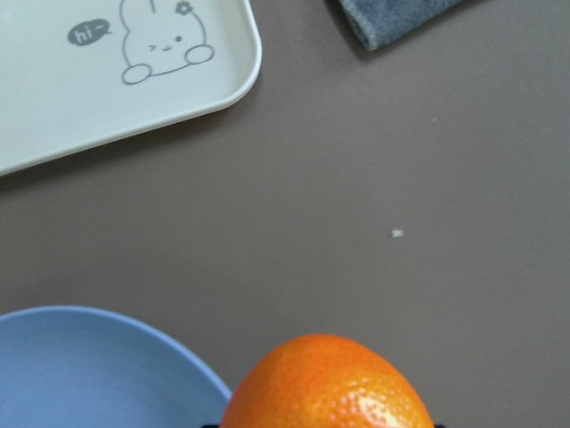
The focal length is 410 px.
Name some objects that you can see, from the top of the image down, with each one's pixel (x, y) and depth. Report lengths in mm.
- blue cloth: [377, 23]; 235 mm
- white tray: [76, 75]; 261 mm
- blue plate: [61, 366]; 228 mm

